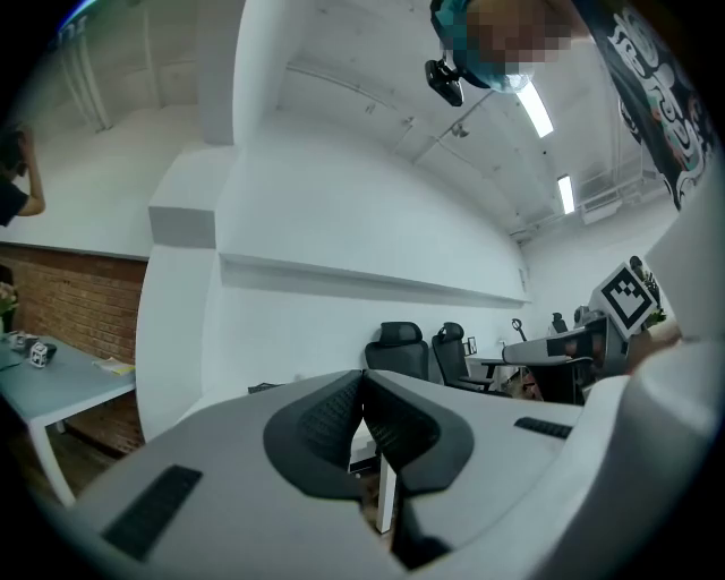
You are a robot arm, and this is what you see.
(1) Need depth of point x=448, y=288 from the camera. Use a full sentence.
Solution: The estimated depth of point x=448, y=288 from the camera is 168.5 centimeters.
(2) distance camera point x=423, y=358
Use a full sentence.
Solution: From the lens, point x=423, y=358 is about 128.0 centimeters away.
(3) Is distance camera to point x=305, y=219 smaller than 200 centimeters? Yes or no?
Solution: yes
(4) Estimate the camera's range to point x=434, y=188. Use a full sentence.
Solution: Point x=434, y=188 has a depth from the camera of 201.7 centimeters.
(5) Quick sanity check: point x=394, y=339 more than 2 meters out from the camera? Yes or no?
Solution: no
